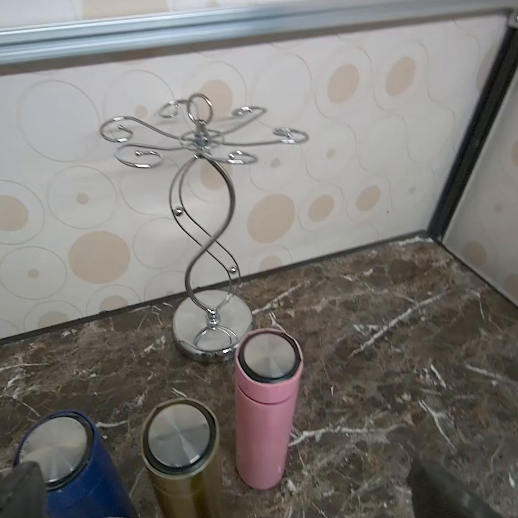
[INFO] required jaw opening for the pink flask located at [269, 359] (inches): 2.2
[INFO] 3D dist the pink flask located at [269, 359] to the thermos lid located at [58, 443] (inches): 7.3
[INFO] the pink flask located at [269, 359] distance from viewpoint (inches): 13.3
